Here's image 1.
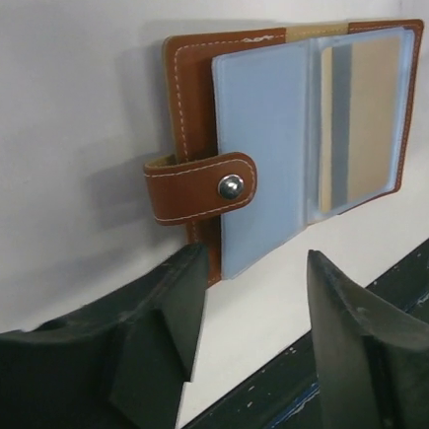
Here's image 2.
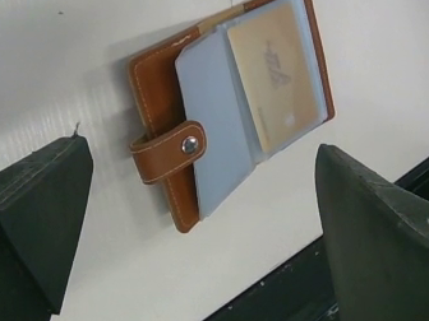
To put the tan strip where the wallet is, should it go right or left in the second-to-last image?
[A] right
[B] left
B
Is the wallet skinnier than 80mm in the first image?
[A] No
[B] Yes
A
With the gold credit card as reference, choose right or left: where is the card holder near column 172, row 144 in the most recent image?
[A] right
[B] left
B
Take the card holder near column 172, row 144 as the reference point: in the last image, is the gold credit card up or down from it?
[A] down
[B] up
B
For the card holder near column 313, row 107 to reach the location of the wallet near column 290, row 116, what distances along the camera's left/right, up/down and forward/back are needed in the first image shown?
Left: 11mm, down: 7mm, back: 9mm.
